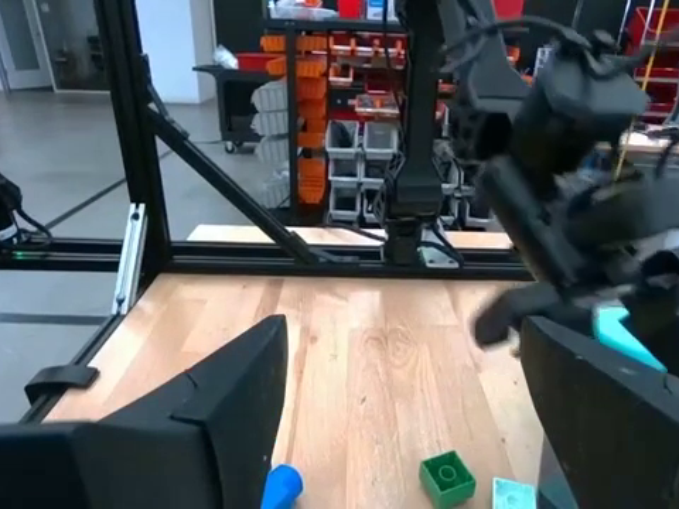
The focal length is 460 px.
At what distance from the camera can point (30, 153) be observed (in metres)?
4.086

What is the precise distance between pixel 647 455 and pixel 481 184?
0.993 feet

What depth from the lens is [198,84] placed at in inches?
198.62

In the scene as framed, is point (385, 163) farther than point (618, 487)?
Yes

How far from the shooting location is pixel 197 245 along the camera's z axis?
0.722m

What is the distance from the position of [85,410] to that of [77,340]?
5.549 feet

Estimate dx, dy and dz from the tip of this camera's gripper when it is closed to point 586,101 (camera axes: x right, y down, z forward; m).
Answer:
(0.129, -0.109, 0.153)

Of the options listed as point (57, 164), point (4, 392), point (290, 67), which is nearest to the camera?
point (4, 392)

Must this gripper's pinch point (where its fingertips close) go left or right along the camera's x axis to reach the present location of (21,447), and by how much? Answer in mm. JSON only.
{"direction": "left", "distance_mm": 41}

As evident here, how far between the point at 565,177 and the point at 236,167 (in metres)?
3.586

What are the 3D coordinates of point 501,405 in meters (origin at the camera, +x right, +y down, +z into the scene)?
(0.161, 0.150, 0.446)

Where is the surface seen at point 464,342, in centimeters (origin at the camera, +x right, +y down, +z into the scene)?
(14.9, 10.5, 53.6)

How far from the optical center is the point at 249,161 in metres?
3.834

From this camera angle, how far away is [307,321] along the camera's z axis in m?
0.574

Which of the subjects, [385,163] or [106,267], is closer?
[106,267]

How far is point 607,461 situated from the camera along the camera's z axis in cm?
7.3

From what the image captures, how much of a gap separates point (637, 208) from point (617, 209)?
0.036ft

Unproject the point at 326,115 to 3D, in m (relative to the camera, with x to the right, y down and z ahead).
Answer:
(-0.071, -0.762, 2.514)

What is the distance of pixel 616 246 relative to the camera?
0.278 m

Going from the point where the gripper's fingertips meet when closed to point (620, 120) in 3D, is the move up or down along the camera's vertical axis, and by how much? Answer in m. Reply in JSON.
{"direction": "up", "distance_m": 0.099}

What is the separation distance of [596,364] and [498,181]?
0.270 m

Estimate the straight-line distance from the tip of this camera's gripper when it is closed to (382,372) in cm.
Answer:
39.7

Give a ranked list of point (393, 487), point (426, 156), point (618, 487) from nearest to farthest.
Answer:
point (618, 487) < point (393, 487) < point (426, 156)

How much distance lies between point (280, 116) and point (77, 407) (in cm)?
240.5

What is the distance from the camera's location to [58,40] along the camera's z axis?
568.3 cm

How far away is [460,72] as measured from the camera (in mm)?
384

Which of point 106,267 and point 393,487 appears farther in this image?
point 106,267
